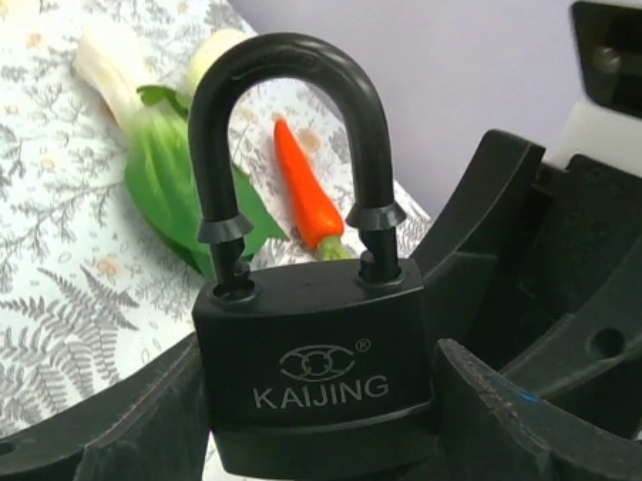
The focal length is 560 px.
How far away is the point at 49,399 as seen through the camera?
1.124 ft

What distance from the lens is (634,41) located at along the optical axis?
0.532ft

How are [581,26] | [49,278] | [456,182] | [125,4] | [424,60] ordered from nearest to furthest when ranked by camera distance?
[581,26], [49,278], [125,4], [424,60], [456,182]

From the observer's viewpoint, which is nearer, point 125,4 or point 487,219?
point 487,219

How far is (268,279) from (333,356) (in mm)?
25

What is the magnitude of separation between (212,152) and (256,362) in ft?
0.15

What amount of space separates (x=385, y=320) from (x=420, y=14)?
578 millimetres

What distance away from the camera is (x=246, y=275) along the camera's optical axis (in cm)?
12.8

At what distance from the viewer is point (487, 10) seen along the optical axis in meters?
0.59

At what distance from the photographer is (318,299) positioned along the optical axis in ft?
0.40

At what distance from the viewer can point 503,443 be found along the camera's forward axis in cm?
8.9

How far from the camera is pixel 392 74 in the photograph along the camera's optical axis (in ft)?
2.19

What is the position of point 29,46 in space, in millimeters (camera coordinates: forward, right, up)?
(488, -248, 165)

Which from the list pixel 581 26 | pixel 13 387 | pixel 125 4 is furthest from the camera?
pixel 125 4

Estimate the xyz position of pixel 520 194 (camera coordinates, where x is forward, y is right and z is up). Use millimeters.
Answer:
(188, 67, 15)

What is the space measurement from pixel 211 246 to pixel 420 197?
608 millimetres

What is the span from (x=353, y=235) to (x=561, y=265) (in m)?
0.41

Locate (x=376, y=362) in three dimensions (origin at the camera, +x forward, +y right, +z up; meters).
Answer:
(0.123, 0.012, -0.027)

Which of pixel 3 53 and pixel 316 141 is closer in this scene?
pixel 3 53

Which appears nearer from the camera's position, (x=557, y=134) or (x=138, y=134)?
(x=138, y=134)

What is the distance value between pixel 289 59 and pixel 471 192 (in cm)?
10.5

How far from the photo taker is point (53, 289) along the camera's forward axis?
38.3cm

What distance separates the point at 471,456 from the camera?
0.11 meters
